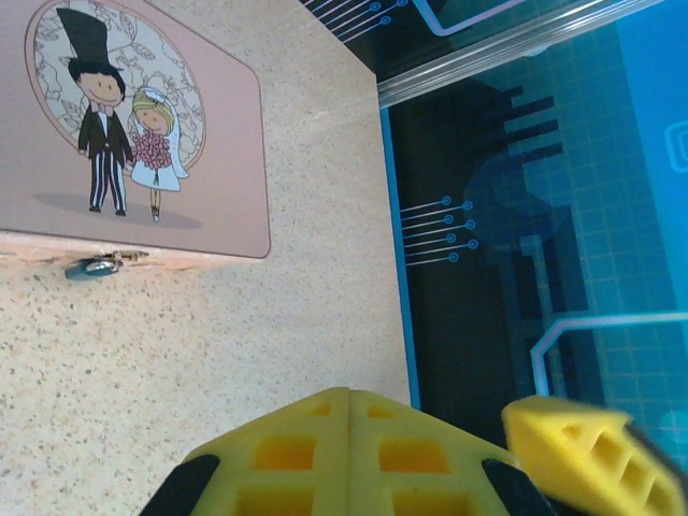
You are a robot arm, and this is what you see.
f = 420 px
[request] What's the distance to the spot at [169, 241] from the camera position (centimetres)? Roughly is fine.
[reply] Maybe 27 centimetres.
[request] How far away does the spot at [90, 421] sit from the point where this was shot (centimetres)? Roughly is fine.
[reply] The depth is 29 centimetres.
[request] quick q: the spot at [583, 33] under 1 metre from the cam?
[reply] Yes
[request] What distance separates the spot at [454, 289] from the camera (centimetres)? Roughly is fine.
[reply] I'd estimate 78 centimetres.
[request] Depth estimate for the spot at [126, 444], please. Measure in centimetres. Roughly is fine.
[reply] I'd say 31 centimetres.
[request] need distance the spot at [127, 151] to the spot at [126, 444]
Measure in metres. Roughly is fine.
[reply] Just about 0.21 metres.
